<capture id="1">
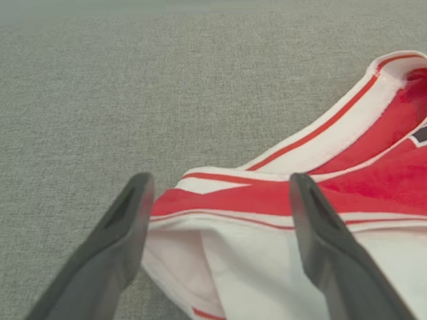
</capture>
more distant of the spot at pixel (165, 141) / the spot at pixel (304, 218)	the spot at pixel (165, 141)
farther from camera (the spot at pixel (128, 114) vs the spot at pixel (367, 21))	the spot at pixel (367, 21)
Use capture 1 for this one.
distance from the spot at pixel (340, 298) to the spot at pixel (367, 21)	270 mm
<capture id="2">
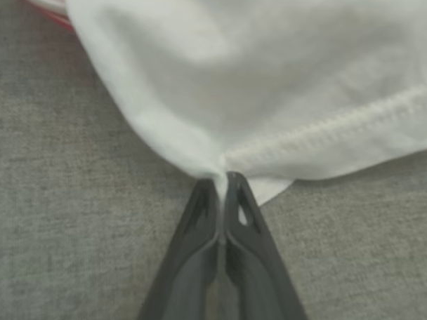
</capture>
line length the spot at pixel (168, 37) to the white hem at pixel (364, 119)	53 mm
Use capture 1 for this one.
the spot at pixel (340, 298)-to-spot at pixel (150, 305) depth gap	84 mm
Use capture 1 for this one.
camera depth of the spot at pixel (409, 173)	153 mm
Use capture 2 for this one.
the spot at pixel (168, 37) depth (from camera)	77 mm
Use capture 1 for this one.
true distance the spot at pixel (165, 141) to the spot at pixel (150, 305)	95 mm
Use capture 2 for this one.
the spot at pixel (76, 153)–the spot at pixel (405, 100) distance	90 mm
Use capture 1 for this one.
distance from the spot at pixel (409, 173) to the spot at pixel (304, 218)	91 mm
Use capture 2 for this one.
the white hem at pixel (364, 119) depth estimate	89 mm
